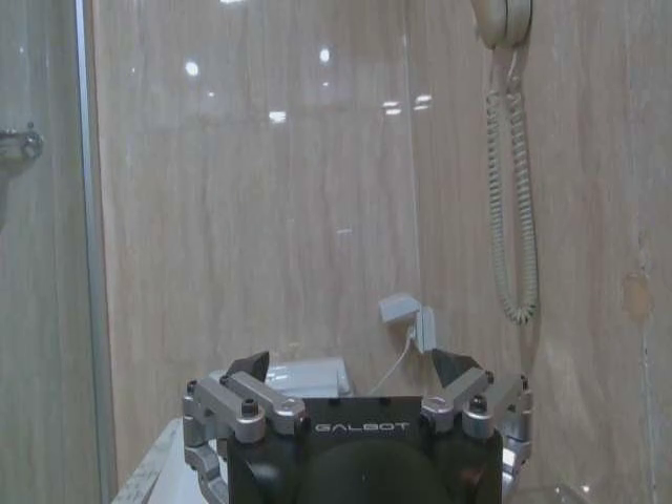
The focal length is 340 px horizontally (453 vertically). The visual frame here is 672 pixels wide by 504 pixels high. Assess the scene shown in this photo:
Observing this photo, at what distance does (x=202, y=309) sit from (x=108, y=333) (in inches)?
9.83

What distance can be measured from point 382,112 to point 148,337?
2.490 feet

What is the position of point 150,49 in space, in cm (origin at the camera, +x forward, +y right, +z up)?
(89.4, -50.8, 41.0)

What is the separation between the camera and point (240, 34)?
0.900m

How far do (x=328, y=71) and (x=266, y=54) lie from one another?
0.169 meters

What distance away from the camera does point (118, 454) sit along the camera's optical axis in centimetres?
87.4

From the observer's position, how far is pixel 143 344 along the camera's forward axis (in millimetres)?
878

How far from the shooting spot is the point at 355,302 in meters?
0.891

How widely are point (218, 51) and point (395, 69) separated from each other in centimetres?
47.1

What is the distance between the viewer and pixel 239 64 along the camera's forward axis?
0.897 meters

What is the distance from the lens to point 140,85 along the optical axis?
0.892 meters

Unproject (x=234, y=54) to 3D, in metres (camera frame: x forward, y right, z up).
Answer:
(0.897, -0.283, 0.401)

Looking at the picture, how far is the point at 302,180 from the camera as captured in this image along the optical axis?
89.5 centimetres

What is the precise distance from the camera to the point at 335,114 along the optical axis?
89.6 cm

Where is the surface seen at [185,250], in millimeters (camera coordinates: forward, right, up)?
(887, -409, 10)

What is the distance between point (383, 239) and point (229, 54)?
0.552 metres

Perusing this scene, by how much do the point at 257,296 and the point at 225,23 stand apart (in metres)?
0.553

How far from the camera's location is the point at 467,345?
23.77 inches
